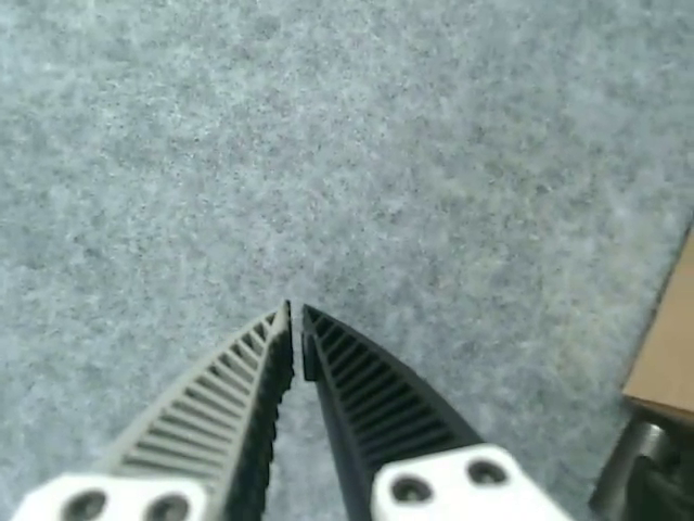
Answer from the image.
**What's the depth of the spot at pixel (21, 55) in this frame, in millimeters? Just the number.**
148

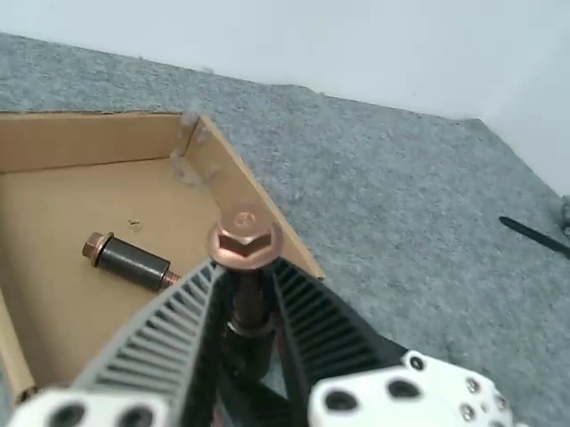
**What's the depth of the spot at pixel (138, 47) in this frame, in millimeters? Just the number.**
435

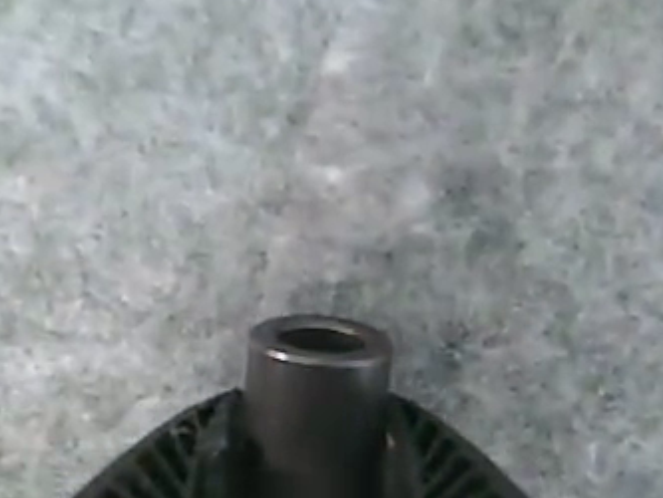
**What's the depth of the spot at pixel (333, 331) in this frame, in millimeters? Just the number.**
119

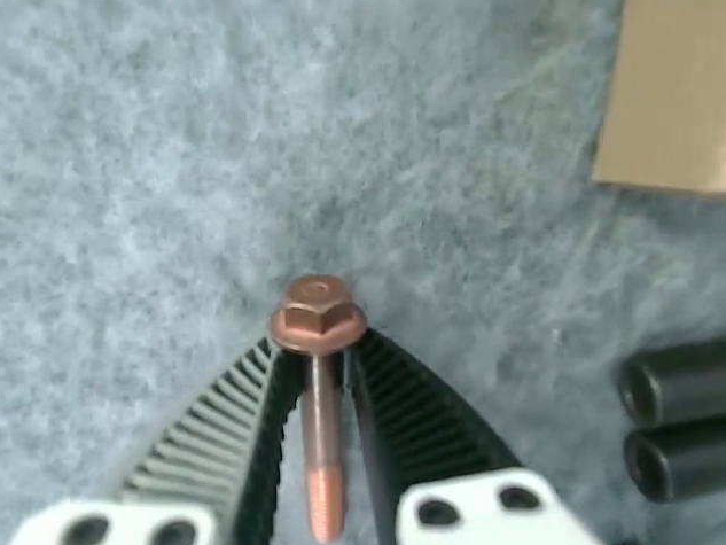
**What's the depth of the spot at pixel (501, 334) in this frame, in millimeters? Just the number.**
126

